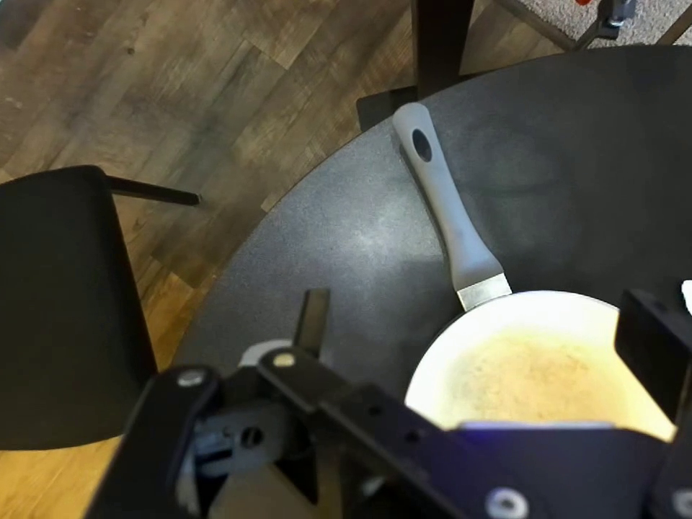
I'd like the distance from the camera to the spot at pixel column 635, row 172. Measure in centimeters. approx. 52.4 cm
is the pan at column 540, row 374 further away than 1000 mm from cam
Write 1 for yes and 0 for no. 0
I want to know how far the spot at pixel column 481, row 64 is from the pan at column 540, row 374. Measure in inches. approx. 35.5 in
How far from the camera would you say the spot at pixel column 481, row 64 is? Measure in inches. approx. 47.9 in
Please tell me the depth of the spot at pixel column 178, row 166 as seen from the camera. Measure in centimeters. approx. 135.2 cm
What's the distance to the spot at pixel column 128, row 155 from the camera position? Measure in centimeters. approx. 136.9 cm
